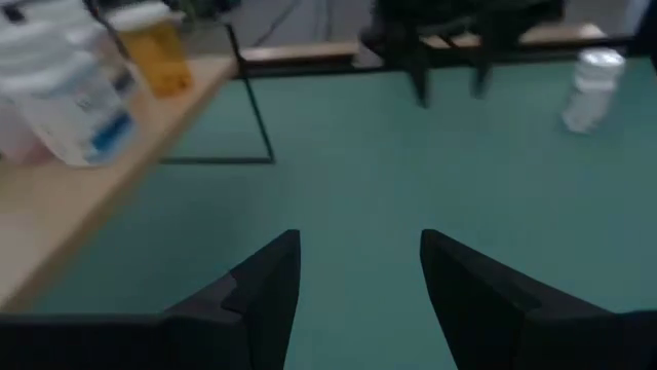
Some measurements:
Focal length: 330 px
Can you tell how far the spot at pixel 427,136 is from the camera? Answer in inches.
Depth: 17 inches.
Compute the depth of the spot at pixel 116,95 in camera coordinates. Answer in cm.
It's about 23 centimetres away.
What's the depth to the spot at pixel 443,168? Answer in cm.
Somewhere near 39 centimetres.
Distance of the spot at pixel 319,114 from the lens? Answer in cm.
51 centimetres or so.
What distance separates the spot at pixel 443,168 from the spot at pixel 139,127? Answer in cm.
I get 31 centimetres.
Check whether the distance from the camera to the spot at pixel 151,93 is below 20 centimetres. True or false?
False.
